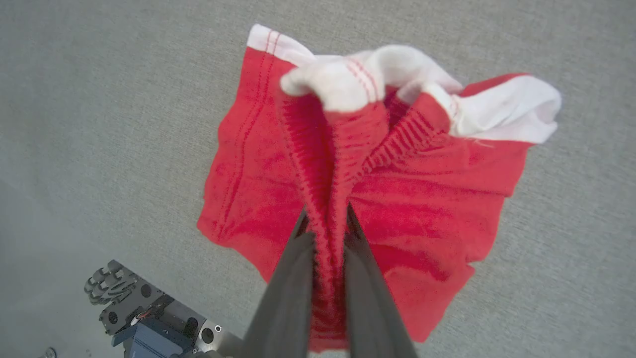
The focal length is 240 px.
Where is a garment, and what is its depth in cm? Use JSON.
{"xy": [427, 175], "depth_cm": 14.5}
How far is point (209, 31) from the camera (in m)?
0.187
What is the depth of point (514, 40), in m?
0.148
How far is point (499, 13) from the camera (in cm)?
14.9
